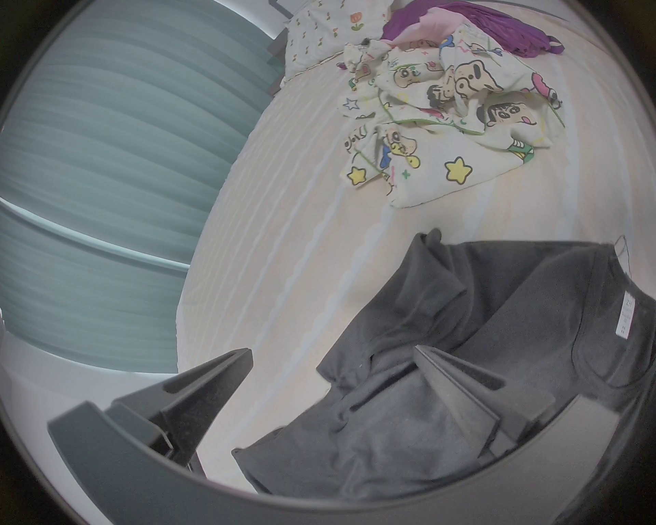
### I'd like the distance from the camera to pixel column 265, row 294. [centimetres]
27.9 centimetres

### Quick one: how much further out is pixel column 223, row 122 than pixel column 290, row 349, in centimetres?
64.6 centimetres

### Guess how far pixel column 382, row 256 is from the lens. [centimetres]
16.5 centimetres

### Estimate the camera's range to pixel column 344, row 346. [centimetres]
15.6 centimetres

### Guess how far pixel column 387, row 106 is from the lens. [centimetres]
16.5 centimetres

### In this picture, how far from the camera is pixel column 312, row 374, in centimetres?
18.3 centimetres

